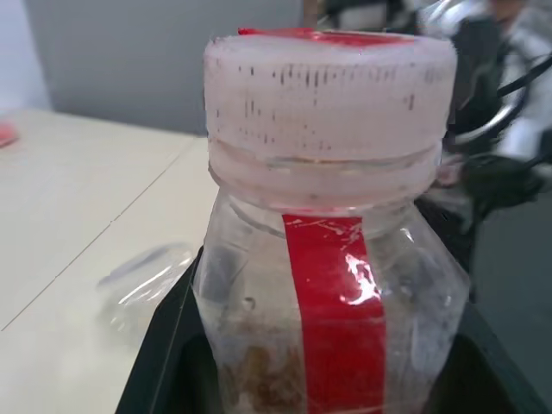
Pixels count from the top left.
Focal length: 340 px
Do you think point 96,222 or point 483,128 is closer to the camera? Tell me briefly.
Point 483,128.

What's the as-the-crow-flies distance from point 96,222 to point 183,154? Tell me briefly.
22.3 centimeters

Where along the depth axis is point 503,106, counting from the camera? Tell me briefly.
About 24.9 centimeters from the camera.

